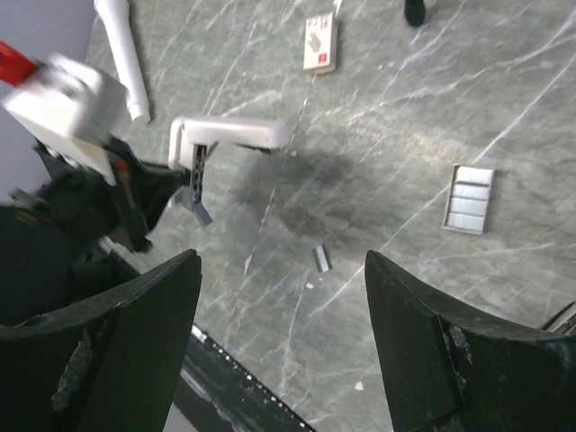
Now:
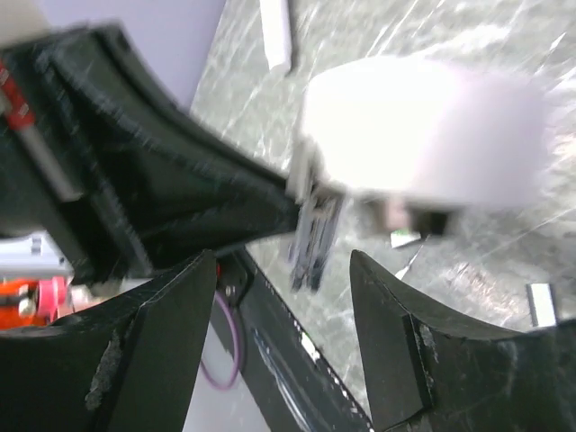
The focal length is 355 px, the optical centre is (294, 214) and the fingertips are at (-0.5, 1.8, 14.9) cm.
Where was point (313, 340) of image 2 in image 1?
[200, 327]
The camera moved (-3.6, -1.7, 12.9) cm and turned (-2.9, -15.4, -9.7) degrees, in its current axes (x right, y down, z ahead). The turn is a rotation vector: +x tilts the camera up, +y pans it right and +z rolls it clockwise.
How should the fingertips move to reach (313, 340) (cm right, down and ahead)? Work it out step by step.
Same point in image 1: (200, 327)
Lens distortion: small
Corrected for the turn = (200, 327) rotated by (2.9, 15.4, 9.7) degrees = (283, 295)
Disparity in y = 295 - 340 = -45 px
Pixels from centre = 295 - 214 = 81 px
Depth = (focal length · move down - pixels from centre · move ahead) / disparity = (355 · (-1.7) - 81 · 12.9) / (-45) = (-603.5 - 1044.9) / (-45) = -1648.4 / (-45) = 36.6 cm
Right of the camera = (x - centre x) · depth / focal length = (313 - 294) · 36.6 / 355 = 2.0 cm
Down from the camera = (y - centre y) · depth / focal length = (340 - 214) · 36.6 / 355 = 13.0 cm
Offset = (right, down, depth) - fingertips = (2.0, 13.0, 36.6) - (-0.5, 1.8, 14.9) = (2.5, 11.2, 21.7) cm
If I closed now, would that point be between the fingertips? no
